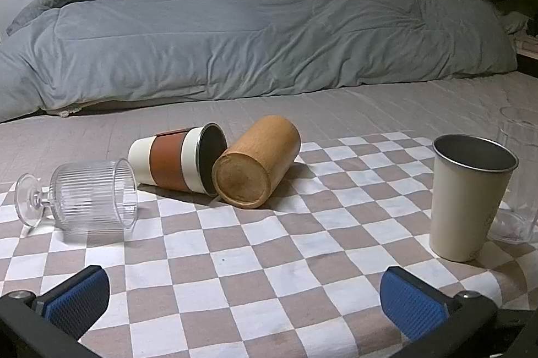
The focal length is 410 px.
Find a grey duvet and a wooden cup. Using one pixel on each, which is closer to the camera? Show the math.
Grey duvet: pixel (246, 36), depth ≈ 111.8 cm
Wooden cup: pixel (254, 160), depth ≈ 41.6 cm
Depths: 41.6 < 111.8
Answer: wooden cup
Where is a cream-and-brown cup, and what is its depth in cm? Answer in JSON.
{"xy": [177, 157], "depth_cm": 44.1}
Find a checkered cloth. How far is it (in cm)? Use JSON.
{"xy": [246, 267], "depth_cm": 35.5}
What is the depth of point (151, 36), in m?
1.050
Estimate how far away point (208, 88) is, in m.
1.092
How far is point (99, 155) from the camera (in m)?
0.757
